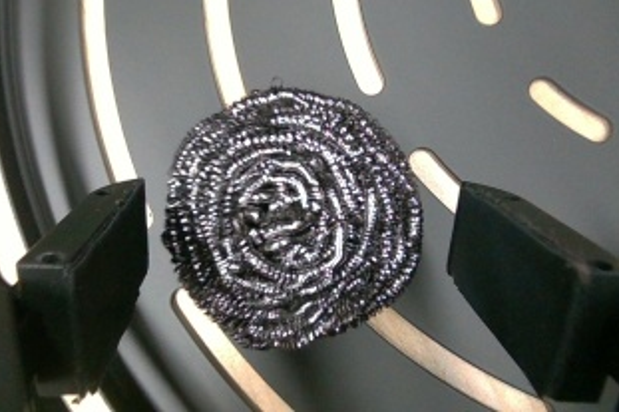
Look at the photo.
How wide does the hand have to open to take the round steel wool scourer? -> 5.6 centimetres.
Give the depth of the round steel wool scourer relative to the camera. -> 9.1 centimetres.
